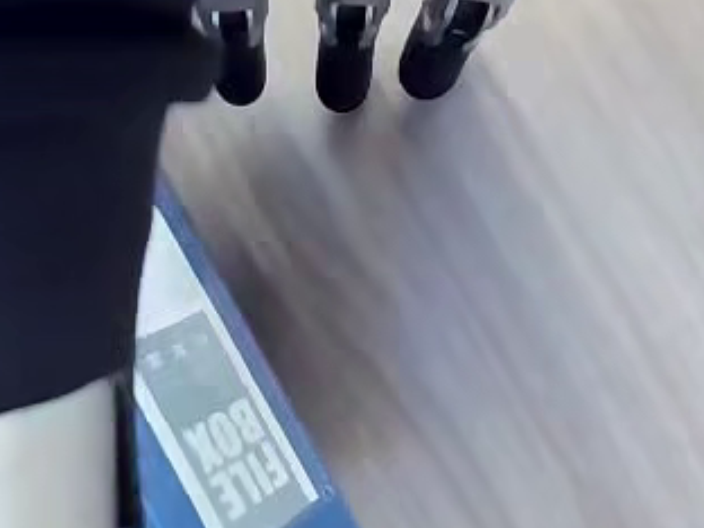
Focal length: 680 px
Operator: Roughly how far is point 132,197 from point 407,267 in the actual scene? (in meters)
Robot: Best guess: 0.133 meters.
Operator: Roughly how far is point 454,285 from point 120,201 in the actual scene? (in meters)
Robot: Best guess: 0.134 meters.
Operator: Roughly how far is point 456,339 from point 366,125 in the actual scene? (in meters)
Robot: Best guess: 0.063 meters.
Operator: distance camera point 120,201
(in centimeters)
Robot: 6.1 centimeters.
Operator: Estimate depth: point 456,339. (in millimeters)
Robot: About 190 millimeters from the camera.
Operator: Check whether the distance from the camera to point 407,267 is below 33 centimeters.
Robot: Yes.
